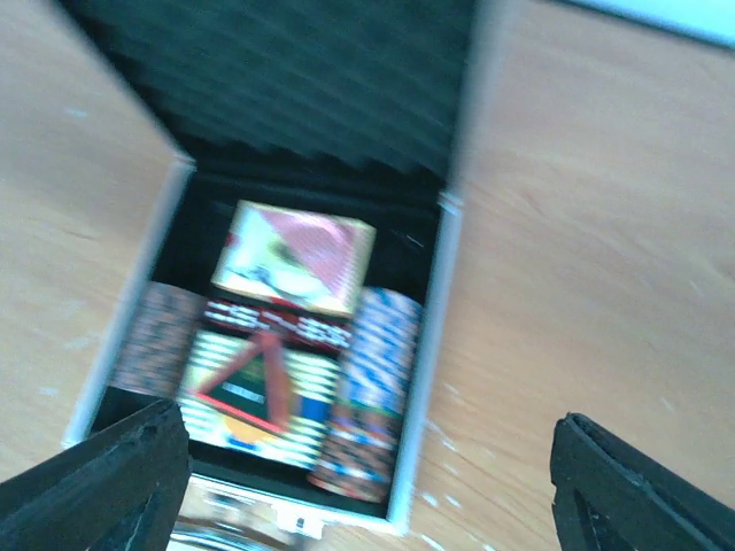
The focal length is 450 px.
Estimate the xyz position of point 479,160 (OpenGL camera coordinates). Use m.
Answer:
(0.090, 0.090, -0.358)

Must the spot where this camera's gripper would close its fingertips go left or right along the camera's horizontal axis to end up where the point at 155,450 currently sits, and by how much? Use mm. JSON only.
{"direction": "left", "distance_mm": 40}

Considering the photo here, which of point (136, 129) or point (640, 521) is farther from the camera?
point (136, 129)

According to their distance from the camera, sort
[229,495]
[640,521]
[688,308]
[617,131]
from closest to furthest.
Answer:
1. [640,521]
2. [229,495]
3. [688,308]
4. [617,131]

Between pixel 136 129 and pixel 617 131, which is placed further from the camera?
pixel 136 129

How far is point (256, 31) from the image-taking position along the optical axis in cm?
21.2

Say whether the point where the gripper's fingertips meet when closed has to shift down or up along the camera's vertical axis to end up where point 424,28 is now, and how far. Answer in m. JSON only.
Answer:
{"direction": "up", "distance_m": 0.135}

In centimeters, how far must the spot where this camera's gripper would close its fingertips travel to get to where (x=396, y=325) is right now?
17.7

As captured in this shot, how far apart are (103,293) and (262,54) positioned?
22.4 centimetres

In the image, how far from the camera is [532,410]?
0.291 m

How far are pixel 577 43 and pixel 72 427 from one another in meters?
0.503

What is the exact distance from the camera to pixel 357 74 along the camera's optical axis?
0.738 ft

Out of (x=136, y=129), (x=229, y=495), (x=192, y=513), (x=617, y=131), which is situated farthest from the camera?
(x=136, y=129)

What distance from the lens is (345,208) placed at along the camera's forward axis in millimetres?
310

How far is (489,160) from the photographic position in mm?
357

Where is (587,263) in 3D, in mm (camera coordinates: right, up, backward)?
(159, 7, -323)

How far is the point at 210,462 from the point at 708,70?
483 millimetres

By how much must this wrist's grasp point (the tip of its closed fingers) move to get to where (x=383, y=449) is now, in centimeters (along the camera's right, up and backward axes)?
(0.8, -6.7, -15.7)

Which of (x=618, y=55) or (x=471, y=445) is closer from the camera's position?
(x=471, y=445)

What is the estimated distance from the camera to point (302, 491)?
0.249 meters

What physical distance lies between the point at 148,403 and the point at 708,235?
40.5 cm

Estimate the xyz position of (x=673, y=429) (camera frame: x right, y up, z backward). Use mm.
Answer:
(194, -99, -281)

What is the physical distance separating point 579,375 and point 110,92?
45.7 centimetres

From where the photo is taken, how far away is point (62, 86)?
0.414 metres

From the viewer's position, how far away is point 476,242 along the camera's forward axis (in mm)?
334

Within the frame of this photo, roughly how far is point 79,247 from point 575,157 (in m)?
0.400

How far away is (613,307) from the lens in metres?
0.311
